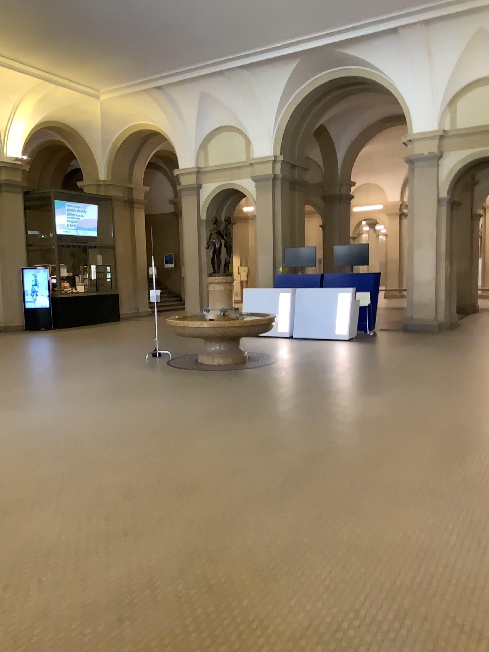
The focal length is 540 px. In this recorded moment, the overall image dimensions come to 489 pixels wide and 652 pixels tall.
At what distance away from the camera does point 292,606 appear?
2.55 m

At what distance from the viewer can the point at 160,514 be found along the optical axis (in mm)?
3539

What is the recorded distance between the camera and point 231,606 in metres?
2.56

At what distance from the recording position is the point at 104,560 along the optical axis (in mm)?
2988

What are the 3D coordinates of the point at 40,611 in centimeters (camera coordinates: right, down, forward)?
(-95, 138, 255)

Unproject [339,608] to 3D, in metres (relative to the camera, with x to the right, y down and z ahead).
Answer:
(0.45, 1.36, 2.53)

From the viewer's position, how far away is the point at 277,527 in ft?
11.0

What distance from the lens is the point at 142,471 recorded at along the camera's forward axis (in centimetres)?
428

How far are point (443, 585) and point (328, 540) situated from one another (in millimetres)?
690

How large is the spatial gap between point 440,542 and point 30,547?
237 cm

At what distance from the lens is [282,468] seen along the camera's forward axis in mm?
4270

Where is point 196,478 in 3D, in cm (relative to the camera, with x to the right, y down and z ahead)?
(-36, 122, 411)

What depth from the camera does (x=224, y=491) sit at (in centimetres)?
387

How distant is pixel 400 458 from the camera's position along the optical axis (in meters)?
4.41
